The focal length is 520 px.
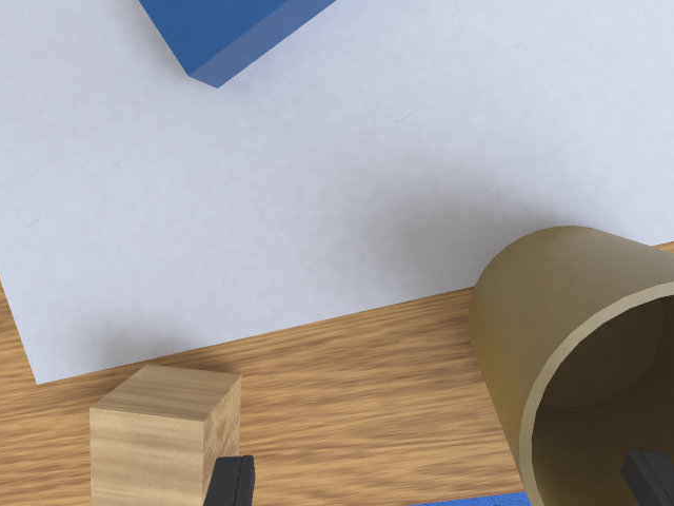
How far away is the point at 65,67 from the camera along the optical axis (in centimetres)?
24.5

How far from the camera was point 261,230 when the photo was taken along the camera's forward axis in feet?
0.80

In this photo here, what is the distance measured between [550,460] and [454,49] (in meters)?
0.17

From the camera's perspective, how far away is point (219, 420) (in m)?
0.23

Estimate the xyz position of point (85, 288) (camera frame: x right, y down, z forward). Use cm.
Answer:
(-12.5, 1.8, 26.1)

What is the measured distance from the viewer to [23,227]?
260 mm

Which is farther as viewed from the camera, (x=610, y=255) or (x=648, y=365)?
(x=648, y=365)

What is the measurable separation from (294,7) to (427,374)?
0.17 meters

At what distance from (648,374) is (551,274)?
3.95 inches

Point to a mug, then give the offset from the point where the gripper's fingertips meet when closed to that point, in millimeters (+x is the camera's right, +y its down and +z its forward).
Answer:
(633, 368), offset (107, 4, 111)

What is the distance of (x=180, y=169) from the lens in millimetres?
245

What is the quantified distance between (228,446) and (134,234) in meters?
0.11

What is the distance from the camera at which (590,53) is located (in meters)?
0.21

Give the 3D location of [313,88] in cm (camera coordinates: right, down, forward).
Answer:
(-1.1, -7.3, 23.1)

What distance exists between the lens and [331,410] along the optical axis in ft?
0.84

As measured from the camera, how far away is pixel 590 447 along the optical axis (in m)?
0.20

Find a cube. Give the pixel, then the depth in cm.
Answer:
(162,436), 21.4 cm
